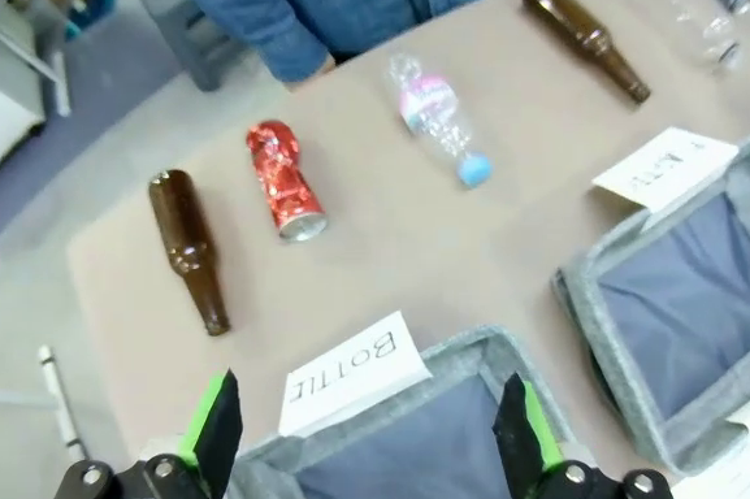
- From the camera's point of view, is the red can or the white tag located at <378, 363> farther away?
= red can
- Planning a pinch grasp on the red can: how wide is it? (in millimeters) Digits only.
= 42
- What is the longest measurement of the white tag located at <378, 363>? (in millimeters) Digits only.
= 129
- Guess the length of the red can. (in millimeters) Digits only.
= 136
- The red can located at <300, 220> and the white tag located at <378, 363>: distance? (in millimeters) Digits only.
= 171
